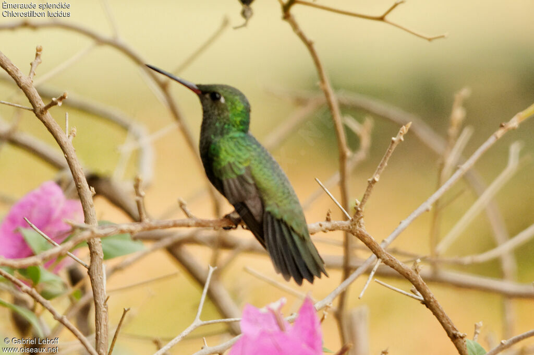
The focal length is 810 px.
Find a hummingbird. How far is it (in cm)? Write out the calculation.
Position in the image: (252, 181)
Edge pixels: (151, 66), (311, 282)
Size in the image = √((311 − 151)² + (282 − 66)²) = 269 px
True size ≈ 9.1 cm
Distance = focal length × true size ÷ size in the image = 810 × 9.1 ÷ 269 = 27.4 cm
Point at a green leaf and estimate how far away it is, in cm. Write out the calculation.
Position in the image: (117, 244)
Edge pixels: (76, 245), (144, 247)
Size in the image = √((144 − 76)² + (247 − 245)²) = 68 px
True size ≈ 2.1 cm
Distance = focal length × true size ÷ size in the image = 810 × 2.1 ÷ 68 = 25.0 cm
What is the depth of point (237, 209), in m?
0.260
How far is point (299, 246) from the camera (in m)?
0.251
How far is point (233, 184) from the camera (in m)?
0.269
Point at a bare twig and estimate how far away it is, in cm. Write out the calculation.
Position in the image: (340, 144)
Edge pixels: (289, 0), (346, 339)
Size in the image = √((346 − 289)² + (339 − 0)²) = 344 px
True size ≈ 12.1 cm
Distance = focal length × true size ÷ size in the image = 810 × 12.1 ÷ 344 = 28.5 cm
